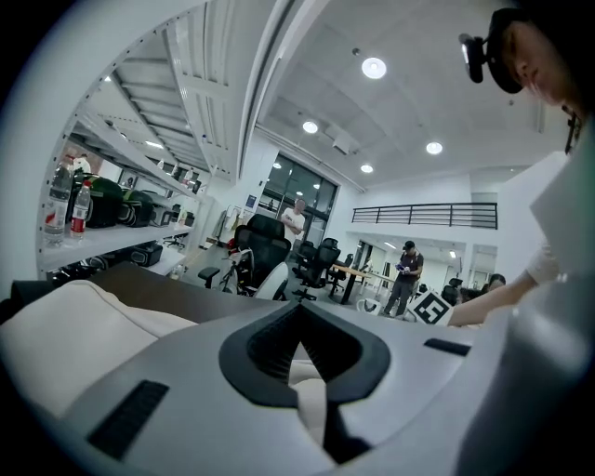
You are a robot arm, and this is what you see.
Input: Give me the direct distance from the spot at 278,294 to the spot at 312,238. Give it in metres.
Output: 5.890
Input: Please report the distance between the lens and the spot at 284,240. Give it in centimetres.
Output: 128.5
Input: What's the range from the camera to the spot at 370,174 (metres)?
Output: 6.388
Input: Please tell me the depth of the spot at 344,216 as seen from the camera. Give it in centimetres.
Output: 689.7
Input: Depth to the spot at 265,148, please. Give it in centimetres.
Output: 512.7
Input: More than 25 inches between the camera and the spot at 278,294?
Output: yes
